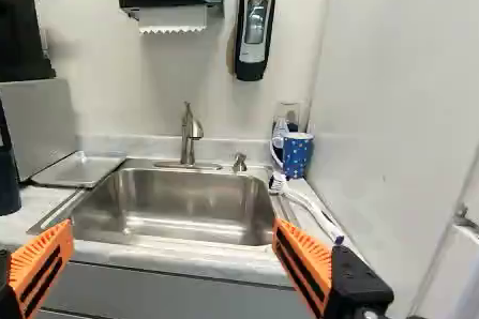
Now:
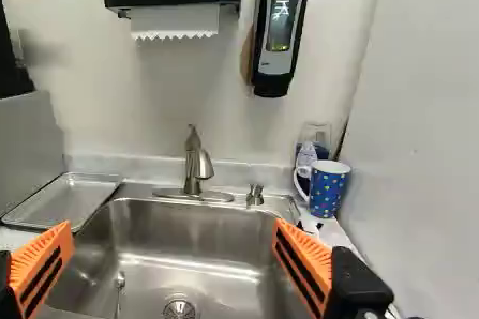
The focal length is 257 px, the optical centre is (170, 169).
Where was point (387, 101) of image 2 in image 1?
[334, 77]
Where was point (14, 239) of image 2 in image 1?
[42, 192]
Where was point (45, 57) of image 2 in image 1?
[65, 51]
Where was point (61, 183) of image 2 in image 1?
[75, 159]
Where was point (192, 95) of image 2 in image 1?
[187, 83]
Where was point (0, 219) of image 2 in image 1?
[30, 178]
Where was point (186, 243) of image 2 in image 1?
[183, 205]
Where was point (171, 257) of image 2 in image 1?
[170, 218]
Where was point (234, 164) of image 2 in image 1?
[221, 140]
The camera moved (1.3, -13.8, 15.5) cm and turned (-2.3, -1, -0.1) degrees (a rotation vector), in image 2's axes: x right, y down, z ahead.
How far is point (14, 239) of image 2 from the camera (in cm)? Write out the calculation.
Match in image 1: (42, 192)
Lens distortion: small
Without the rotation = (42, 192) rotated by (2.3, 1, 0.1) degrees = (48, 181)
Parallax in y = 181 - 239 = -58 px
Pixels from centre = 181 - 169 = 12 px
Depth = (focal length * move down - pixels from centre * move ahead) / parallax = (257 * (-13.8) - 12 * 15.5) / (-58) = (-3546.6 - 186) / (-58) = -3732.6 / (-58) = 64.4 cm
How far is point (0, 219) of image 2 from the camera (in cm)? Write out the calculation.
Match in image 1: (30, 178)
Lens distortion: small
Without the rotation = (30, 178) rotated by (2.3, 1, 0.1) degrees = (36, 167)
Parallax in y = 167 - 219 = -52 px
Pixels from centre = 167 - 169 = -2 px
Depth = (focal length * move down - pixels from centre * move ahead) / parallax = (257 * (-13.8) - (-2) * 15.5) / (-52) = (-3546.6 - (-31)) / (-52) = -3515.6 / (-52) = 67.6 cm
